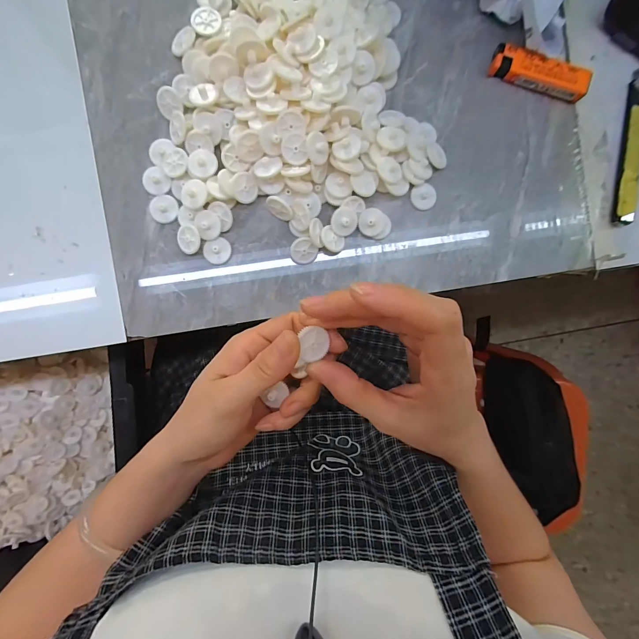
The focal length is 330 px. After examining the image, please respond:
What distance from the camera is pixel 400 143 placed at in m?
0.258

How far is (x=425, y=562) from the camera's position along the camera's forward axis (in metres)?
0.194

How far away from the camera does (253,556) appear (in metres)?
0.195

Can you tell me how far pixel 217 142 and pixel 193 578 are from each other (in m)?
0.289

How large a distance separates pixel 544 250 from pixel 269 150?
245 millimetres

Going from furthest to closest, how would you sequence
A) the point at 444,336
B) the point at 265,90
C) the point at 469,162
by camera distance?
the point at 469,162, the point at 265,90, the point at 444,336

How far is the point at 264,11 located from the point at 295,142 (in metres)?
0.103

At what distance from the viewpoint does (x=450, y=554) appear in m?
0.198

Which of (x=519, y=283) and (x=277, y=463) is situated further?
(x=519, y=283)

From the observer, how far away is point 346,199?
10.30 inches

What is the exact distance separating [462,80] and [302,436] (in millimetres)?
338

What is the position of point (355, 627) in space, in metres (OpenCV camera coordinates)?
(0.019, 0.164, 0.178)

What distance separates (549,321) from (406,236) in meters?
1.078

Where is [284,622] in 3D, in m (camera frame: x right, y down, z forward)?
(-0.019, 0.162, 0.178)

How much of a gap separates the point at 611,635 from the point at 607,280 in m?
1.228

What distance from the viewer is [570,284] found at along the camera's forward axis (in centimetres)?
107.9

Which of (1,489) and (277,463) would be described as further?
(1,489)

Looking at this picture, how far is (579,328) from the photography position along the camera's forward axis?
1137mm

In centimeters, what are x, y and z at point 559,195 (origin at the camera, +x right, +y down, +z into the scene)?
(20.7, -10.7, 28.8)

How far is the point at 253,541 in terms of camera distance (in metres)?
0.203

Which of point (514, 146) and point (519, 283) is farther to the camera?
point (519, 283)

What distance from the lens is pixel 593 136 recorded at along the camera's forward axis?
11.39 inches

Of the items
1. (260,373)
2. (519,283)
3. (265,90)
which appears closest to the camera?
(260,373)
